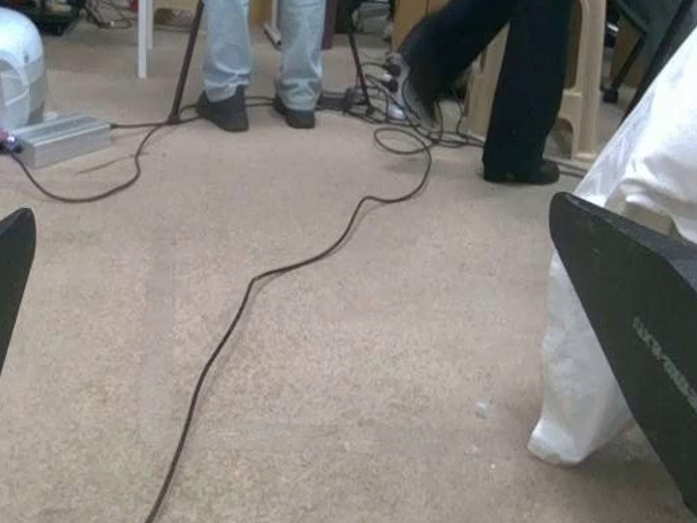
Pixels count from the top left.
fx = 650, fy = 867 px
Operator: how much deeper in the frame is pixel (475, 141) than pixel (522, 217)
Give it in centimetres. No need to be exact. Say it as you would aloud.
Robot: forty-five centimetres
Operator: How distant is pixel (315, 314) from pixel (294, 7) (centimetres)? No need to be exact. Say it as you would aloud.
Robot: one hundred three centimetres
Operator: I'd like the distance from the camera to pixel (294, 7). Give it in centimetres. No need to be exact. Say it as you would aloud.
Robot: one hundred ninety centimetres
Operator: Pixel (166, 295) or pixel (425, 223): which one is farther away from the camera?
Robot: pixel (425, 223)
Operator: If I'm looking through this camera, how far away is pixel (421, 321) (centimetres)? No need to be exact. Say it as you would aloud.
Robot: one hundred thirteen centimetres
